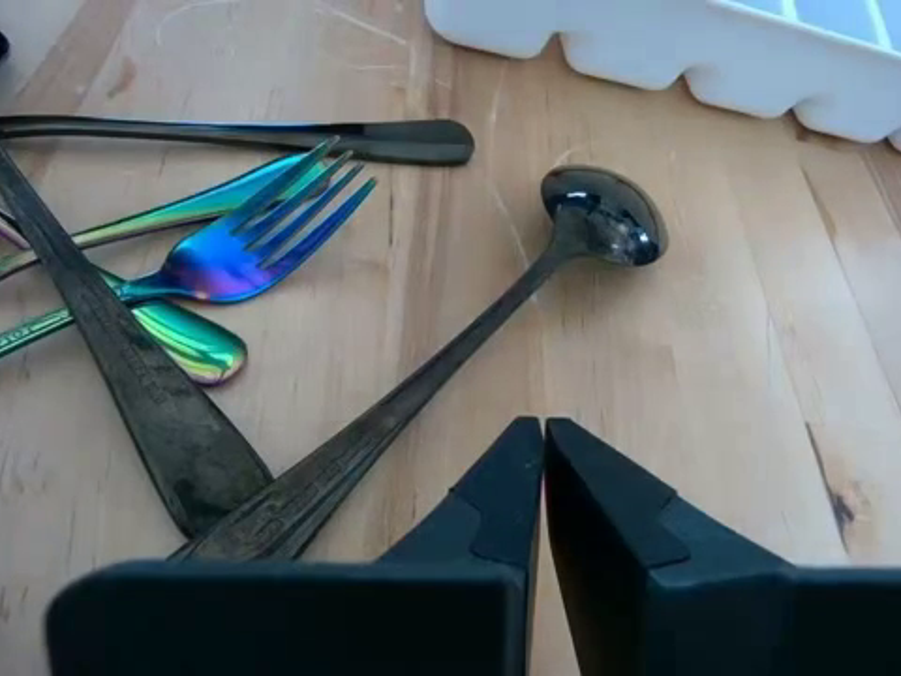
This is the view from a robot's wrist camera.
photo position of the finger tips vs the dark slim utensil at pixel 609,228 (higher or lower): Lower.
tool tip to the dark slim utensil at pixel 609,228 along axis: 8.6 cm.
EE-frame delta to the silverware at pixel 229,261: Left 6.8 cm, up 2.4 cm, forward 4.6 cm.
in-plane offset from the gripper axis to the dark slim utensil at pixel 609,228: Right 3.1 cm, up 2.6 cm.
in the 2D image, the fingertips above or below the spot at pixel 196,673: Above.
